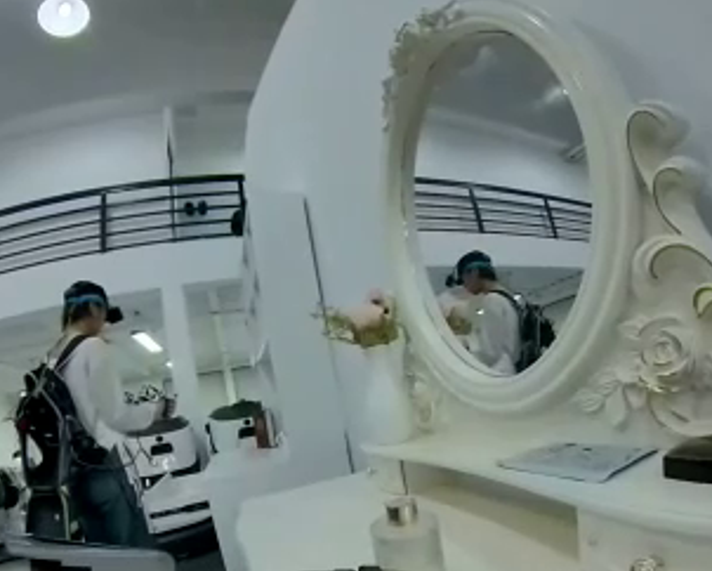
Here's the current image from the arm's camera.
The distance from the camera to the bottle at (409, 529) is 0.26 m.
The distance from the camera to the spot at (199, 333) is 3.58 m.
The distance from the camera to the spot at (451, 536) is 0.36 m.
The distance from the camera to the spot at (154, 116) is 4.14 m.
